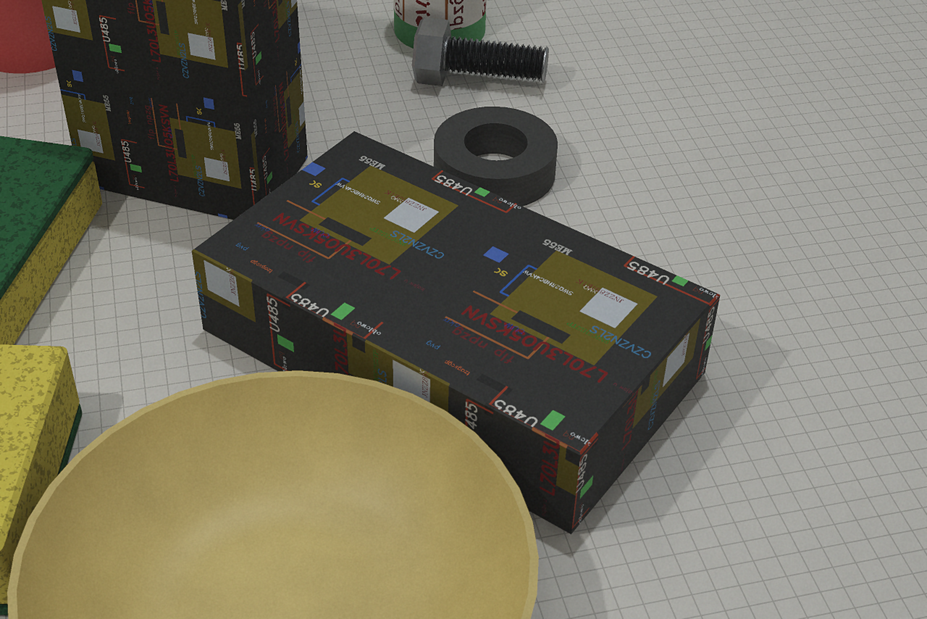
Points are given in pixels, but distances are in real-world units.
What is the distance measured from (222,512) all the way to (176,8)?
221 mm

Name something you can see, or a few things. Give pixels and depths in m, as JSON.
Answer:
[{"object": "box", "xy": [463, 314], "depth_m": 0.553}, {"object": "bolt", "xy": [471, 56], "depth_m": 0.748}]

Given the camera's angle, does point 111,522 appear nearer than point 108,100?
Yes

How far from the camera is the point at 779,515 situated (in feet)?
1.771

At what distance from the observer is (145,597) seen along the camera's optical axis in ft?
1.636

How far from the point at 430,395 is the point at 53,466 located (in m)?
0.148

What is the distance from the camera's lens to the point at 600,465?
52.5 cm

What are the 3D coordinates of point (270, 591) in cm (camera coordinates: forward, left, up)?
(50.3, 7.1, -10.3)

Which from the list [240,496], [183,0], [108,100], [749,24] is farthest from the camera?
[749,24]

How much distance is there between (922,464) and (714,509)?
9.2 centimetres

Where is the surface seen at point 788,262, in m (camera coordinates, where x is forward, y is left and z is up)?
(0.654, -0.155, 0.022)

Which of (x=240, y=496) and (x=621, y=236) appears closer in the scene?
(x=240, y=496)

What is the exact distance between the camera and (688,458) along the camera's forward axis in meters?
0.561

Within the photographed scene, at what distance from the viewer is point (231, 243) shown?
22.93 inches

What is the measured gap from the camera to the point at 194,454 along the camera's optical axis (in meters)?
0.530

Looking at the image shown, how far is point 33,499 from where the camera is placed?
19.98 inches

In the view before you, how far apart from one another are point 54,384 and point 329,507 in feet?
0.383

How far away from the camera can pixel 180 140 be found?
0.645m
